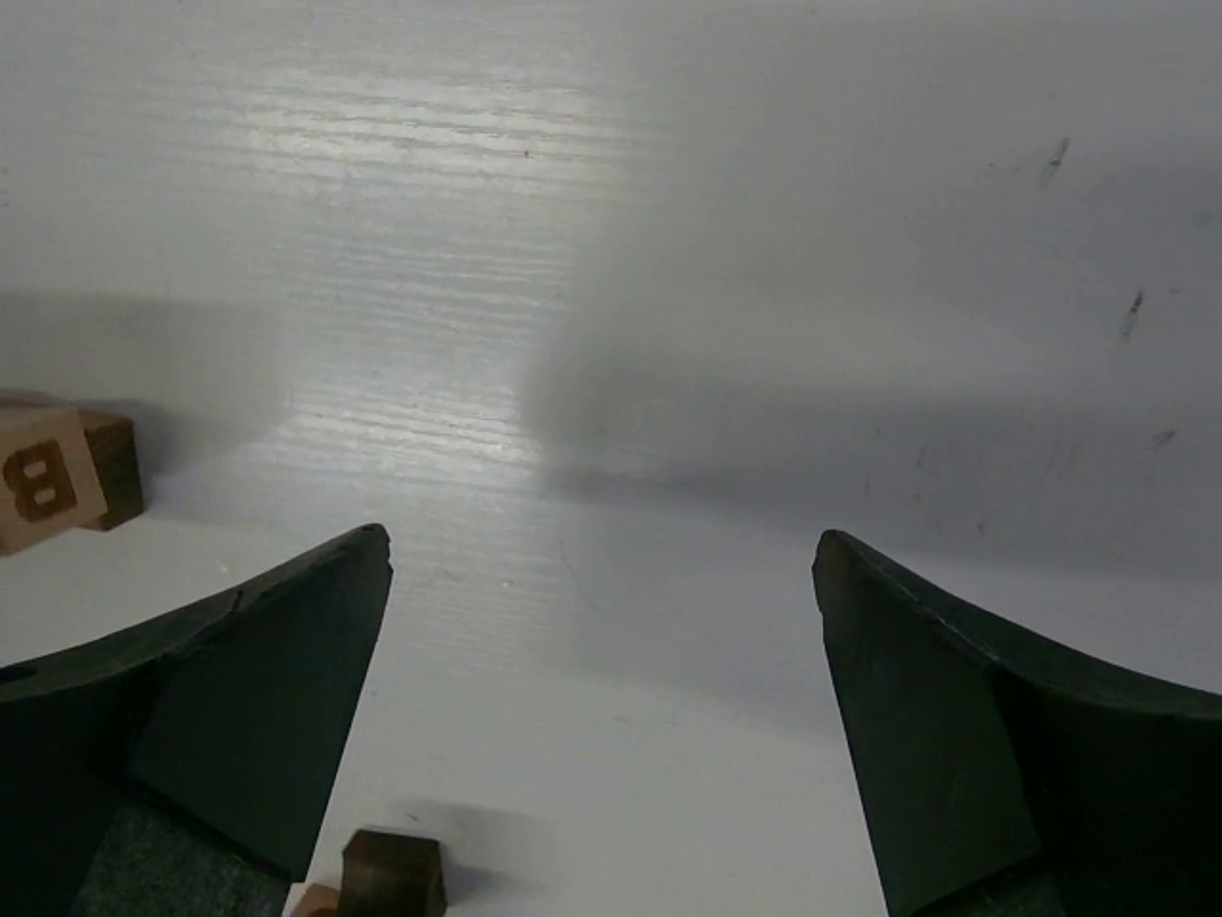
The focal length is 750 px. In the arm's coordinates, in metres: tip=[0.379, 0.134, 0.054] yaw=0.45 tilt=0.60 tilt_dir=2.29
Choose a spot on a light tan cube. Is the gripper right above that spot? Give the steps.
Light tan cube: pixel (52, 495)
Going straight down, the gripper lands at: (637, 480)
Error right in the image ≈ -0.142 m
Error up in the image ≈ -0.001 m
Image right, in the arm's axes = (cos(yaw), sin(yaw)) = (cos(0.45), sin(0.45)) = (0.900, 0.435)
Image up, in the arm's axes = (-sin(yaw), cos(yaw)) = (-0.435, 0.900)
Move = error right × image right + error up × image up = -0.142 × (0.900, 0.435) + (-0.001) × (-0.435, 0.900) = (-0.127, -0.063) m
Target = tip + move = (0.379, 0.134) + (-0.127, -0.063) = (0.252, 0.071) m
Length of the move = √((-0.127)² + (-0.063)²) = 0.142 m
Lined up (within 0.02 m)? 0.142 ≥ 0.02, so no
